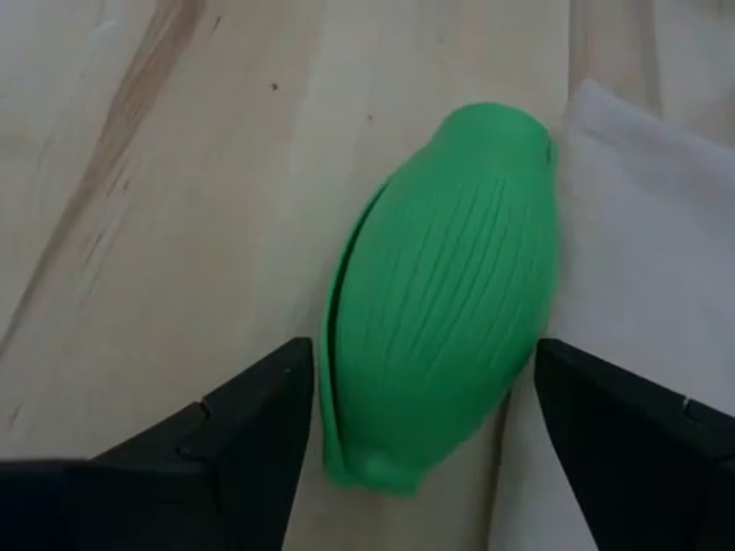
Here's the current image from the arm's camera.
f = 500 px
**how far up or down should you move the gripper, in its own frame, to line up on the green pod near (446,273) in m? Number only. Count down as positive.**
-0.024

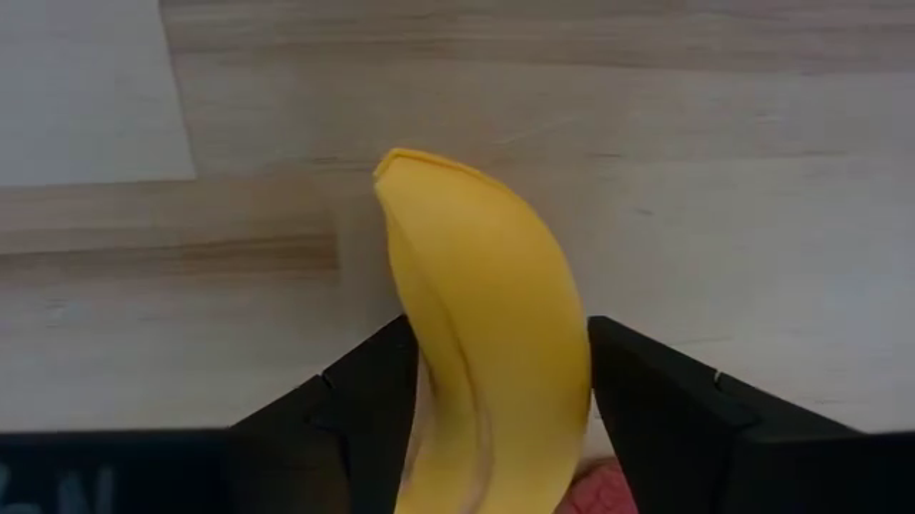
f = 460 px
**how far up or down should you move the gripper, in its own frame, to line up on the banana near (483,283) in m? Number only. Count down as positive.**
-0.022

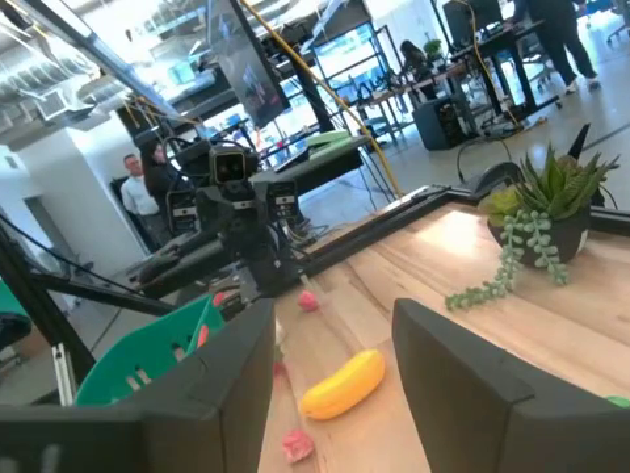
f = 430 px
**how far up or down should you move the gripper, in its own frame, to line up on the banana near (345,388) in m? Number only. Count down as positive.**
+0.209

